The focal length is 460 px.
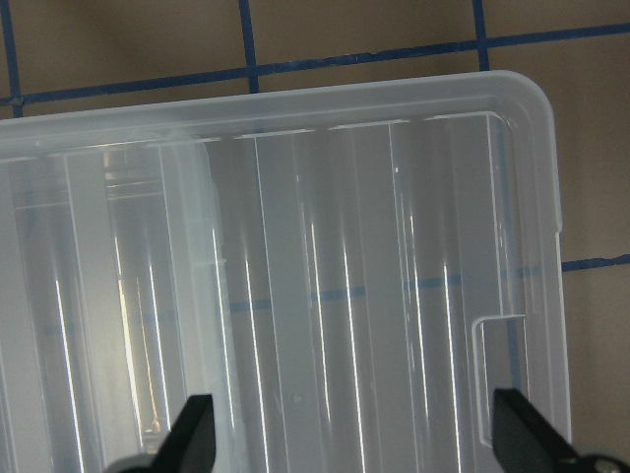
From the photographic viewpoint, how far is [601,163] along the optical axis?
47.5 centimetres

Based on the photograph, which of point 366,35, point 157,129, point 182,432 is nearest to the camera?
point 182,432

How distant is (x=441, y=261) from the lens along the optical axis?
1.574 feet

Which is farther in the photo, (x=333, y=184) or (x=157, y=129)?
(x=333, y=184)

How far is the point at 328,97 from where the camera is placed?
0.28 metres

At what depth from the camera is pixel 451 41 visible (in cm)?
46.6

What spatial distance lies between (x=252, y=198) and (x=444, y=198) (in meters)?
0.20

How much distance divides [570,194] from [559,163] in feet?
0.11

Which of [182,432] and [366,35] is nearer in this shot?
[182,432]

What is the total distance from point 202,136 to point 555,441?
260 mm

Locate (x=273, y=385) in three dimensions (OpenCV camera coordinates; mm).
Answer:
(-47, 158, 485)

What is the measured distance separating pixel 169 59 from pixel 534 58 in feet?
1.22

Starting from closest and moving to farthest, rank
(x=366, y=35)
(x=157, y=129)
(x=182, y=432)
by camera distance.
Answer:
(x=182, y=432) < (x=157, y=129) < (x=366, y=35)

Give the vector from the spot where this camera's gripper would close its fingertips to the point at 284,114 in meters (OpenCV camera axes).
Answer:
(-0.032, -0.133, 0.125)

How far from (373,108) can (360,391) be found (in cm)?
31.6

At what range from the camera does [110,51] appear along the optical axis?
0.46 m

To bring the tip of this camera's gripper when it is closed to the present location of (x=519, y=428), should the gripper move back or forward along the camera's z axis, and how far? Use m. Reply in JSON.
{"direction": "back", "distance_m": 0.034}

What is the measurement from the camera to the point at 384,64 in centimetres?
46.7

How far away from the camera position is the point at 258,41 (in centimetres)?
46.4

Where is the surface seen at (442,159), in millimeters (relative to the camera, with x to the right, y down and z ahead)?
(130, -80, 473)

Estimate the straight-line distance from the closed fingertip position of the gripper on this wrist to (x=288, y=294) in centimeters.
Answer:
32.2

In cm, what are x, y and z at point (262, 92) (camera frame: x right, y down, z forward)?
(-5.6, -14.7, 46.7)

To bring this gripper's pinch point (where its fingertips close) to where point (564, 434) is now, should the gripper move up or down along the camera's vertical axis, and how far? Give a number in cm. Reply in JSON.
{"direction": "down", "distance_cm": 7.1}

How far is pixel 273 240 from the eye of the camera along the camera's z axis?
1.563 feet

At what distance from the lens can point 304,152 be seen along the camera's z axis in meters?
0.47

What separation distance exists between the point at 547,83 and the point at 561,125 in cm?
4.6
